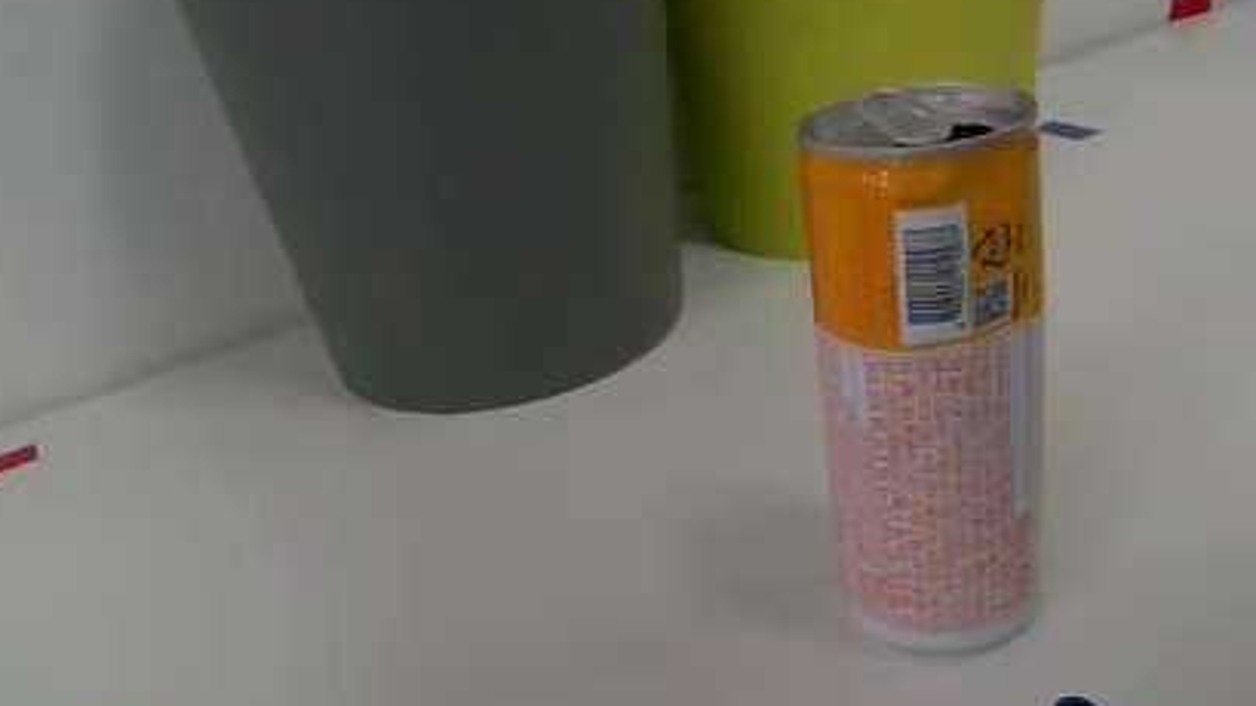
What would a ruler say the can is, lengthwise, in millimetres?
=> It's 135 millimetres long.
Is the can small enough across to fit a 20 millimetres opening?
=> no
